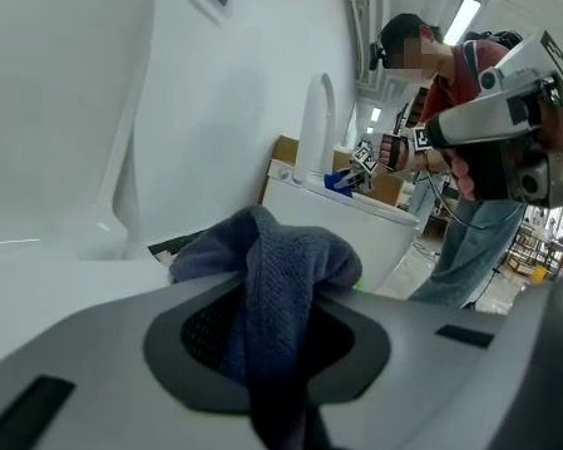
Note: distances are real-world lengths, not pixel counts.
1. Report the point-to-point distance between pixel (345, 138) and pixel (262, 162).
401.3 cm
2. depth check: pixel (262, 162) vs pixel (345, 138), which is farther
pixel (345, 138)
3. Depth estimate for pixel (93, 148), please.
10.9 cm
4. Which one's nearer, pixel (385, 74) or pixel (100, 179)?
pixel (100, 179)
